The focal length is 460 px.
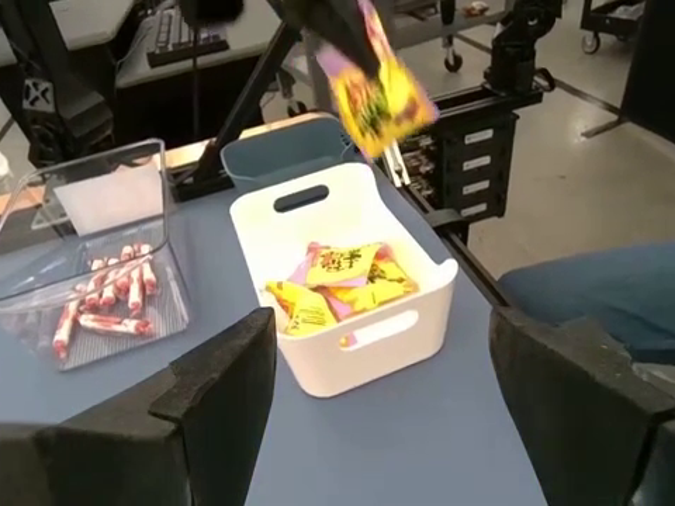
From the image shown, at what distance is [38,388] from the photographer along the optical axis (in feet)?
1.289

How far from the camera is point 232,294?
0.451 m

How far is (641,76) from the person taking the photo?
2050 mm

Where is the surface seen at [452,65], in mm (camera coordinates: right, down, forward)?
(754, -1234, 2987)

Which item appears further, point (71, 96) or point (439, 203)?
point (439, 203)

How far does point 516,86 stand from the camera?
0.653 metres

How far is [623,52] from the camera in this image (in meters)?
2.887

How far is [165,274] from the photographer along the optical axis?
1.219 ft

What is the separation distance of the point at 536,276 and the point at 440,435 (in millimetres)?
419

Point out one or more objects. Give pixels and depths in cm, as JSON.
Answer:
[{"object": "white bin", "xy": [346, 283], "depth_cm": 40.4}]

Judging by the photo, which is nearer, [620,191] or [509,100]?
[509,100]

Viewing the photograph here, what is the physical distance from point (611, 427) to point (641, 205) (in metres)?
2.000

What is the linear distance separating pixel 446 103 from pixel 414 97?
1.553 feet

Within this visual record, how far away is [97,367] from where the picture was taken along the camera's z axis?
40.3cm

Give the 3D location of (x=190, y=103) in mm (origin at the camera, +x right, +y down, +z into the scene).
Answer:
(-289, -295, 899)

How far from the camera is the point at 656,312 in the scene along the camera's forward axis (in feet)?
1.937

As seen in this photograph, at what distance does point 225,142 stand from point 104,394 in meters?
0.330

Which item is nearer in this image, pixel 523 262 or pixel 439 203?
pixel 439 203
